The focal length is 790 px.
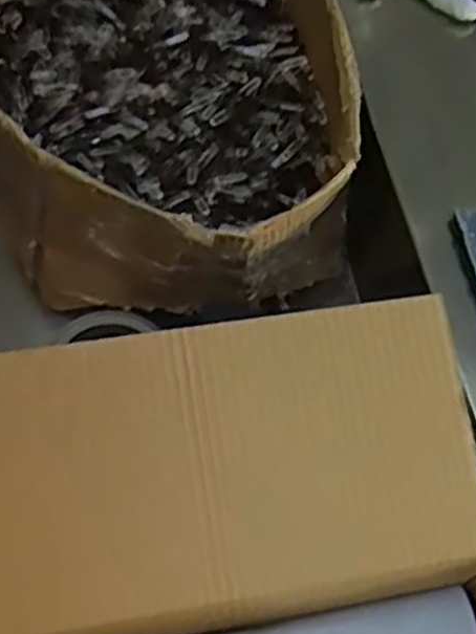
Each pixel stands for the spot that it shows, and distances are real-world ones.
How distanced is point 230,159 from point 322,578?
36.3 centimetres

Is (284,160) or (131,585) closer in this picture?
(131,585)

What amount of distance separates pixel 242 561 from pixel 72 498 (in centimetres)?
9.6

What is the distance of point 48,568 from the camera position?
0.403 m

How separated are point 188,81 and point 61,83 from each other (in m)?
0.105

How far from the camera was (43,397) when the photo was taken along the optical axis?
42.1 cm

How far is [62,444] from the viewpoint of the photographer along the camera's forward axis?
1.378ft

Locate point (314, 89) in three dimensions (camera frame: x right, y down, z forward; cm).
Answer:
(6.3, -18.7, 66.6)

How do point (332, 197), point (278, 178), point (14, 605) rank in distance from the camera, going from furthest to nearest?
point (278, 178) → point (332, 197) → point (14, 605)

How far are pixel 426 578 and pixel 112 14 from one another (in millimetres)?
543

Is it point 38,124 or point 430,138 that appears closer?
point 38,124

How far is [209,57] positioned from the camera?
0.688 meters

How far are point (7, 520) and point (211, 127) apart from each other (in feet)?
1.230

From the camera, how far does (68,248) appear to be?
58.2 cm

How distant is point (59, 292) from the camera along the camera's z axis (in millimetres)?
617

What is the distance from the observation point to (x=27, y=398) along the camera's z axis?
420mm

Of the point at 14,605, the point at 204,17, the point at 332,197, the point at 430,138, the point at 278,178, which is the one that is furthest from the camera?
the point at 430,138

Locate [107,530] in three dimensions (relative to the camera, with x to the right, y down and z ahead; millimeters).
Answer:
(-69, 113, 413)

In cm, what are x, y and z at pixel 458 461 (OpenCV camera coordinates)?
(12.0, 7.9, 42.2)

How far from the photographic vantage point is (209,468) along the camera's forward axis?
16.61 inches

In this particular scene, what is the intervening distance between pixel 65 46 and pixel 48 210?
20.4cm

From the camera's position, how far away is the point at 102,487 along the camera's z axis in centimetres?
41.7

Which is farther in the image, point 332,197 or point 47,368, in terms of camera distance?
point 332,197
